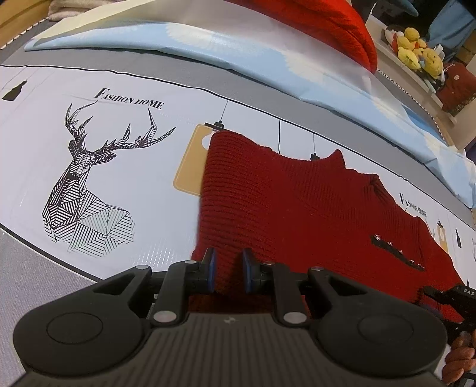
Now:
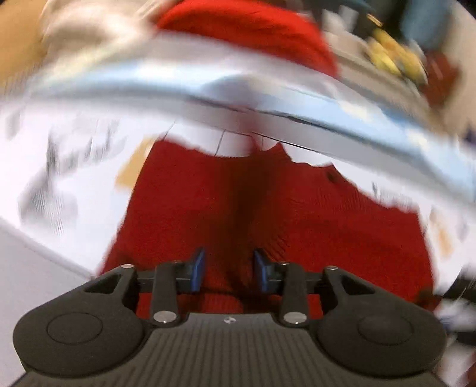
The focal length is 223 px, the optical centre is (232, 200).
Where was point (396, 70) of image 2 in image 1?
[416, 64]
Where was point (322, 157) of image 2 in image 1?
[365, 165]
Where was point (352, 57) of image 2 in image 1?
[378, 43]
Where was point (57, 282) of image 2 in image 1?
hidden
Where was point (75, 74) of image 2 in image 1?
[87, 32]
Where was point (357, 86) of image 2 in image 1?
[380, 74]
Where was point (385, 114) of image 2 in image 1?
[408, 114]
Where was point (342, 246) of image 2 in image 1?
[387, 268]
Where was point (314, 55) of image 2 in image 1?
[358, 47]
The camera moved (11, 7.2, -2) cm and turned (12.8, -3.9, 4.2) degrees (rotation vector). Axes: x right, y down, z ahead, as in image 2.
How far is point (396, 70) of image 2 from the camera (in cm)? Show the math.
Same point in image 1: (416, 64)
Lens distortion: too large to triangulate
Estimated depth ≈ 79.7 cm
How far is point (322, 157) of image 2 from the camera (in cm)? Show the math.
Same point in image 1: (365, 165)
Lens distortion: too large to triangulate
Estimated depth ≈ 36.9 cm
